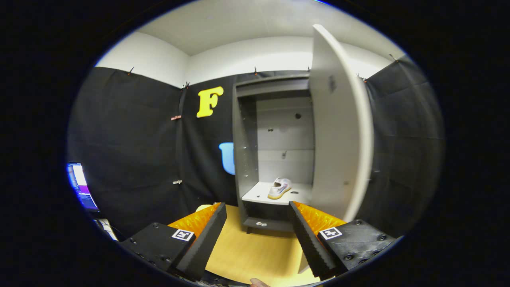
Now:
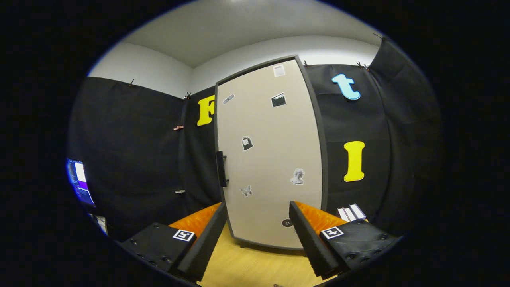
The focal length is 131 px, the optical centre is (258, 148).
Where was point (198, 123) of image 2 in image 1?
[198, 115]
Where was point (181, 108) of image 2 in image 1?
[178, 97]
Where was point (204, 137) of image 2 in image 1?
[203, 129]
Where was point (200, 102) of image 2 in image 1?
[200, 93]
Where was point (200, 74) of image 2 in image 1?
[199, 61]
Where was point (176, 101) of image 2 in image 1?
[174, 90]
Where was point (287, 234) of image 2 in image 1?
hidden
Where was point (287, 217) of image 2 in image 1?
hidden
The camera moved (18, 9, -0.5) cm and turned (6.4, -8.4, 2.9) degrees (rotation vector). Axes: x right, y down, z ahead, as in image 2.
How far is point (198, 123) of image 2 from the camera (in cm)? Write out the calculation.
Same point in image 1: (198, 115)
Lens distortion: too large to triangulate
Depth by eye ≈ 108.7 cm
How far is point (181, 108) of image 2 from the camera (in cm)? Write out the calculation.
Same point in image 1: (178, 97)
Lens distortion: too large to triangulate
Depth by eye ≈ 112.7 cm
